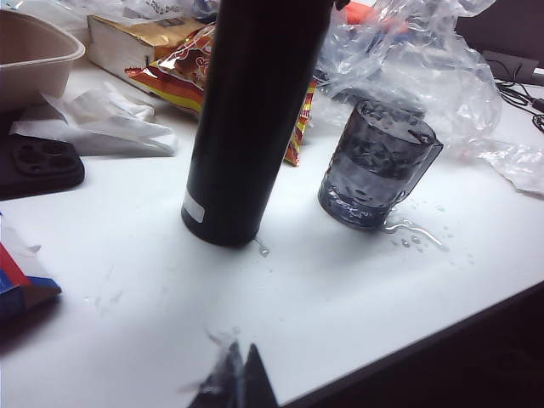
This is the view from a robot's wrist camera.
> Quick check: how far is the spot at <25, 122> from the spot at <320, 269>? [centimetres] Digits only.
26.9
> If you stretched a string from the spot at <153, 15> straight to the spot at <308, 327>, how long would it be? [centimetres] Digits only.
42.3
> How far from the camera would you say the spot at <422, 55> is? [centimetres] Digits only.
57.3
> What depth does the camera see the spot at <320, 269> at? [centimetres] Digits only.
30.9
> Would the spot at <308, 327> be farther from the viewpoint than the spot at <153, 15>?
no
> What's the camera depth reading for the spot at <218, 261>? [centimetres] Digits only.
28.5
